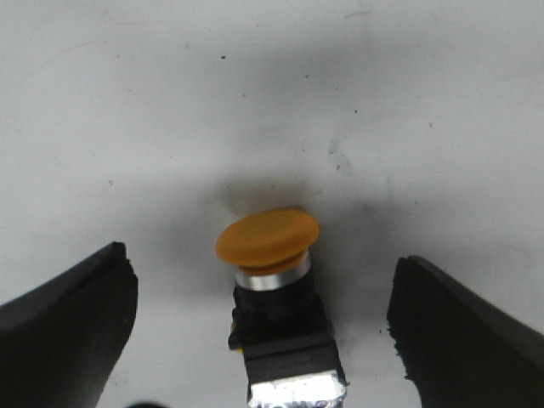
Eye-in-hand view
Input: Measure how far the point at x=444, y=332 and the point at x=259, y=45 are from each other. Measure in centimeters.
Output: 11.9
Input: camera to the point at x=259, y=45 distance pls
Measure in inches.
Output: 6.3
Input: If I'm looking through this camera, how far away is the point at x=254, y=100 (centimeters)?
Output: 16.4
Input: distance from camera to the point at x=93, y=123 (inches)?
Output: 6.5
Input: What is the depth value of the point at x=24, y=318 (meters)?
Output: 0.069
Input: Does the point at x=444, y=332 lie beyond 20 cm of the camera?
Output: no
